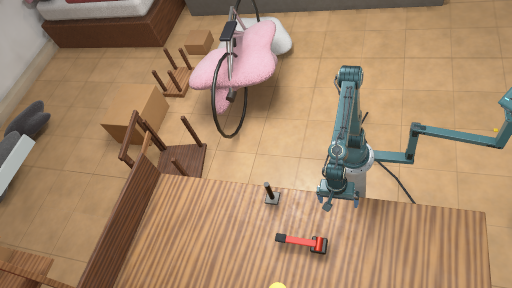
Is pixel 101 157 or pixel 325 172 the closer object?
pixel 325 172

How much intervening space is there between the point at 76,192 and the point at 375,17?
3.09 m

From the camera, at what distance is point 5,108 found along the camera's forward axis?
3.80 m

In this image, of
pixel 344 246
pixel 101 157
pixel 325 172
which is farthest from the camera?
pixel 101 157

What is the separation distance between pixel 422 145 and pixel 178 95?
6.917ft

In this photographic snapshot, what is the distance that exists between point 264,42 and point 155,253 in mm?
1772

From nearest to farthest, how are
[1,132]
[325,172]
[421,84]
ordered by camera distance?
[325,172]
[421,84]
[1,132]

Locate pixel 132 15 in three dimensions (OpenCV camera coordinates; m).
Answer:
(-1.247, -1.298, 3.654)

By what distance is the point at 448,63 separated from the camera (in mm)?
2889

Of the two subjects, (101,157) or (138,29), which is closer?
(101,157)

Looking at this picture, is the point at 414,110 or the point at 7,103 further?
the point at 7,103

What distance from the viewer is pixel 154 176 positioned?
197.4 centimetres

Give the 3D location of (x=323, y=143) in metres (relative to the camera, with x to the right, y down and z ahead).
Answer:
(0.513, -0.004, 2.747)

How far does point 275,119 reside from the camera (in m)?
2.98

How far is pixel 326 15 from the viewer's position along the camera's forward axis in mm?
3552

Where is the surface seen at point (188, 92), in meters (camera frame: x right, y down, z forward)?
(-0.635, -0.484, 3.402)

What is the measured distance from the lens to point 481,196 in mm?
2264

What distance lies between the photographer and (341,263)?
5.067 feet

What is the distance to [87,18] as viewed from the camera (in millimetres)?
3861

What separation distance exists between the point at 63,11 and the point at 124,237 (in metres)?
3.12

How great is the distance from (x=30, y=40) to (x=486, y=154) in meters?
4.63

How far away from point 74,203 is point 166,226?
1550mm

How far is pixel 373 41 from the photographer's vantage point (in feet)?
10.54
